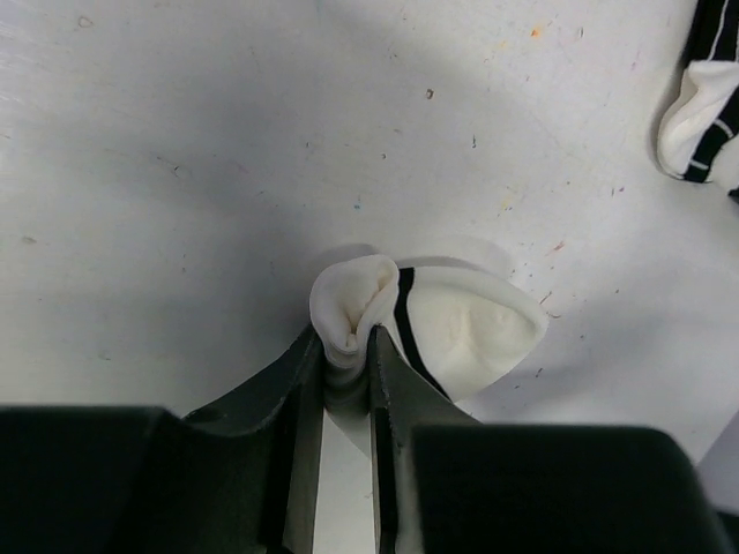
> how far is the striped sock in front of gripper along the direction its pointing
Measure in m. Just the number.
0.096
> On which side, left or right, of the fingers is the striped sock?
right
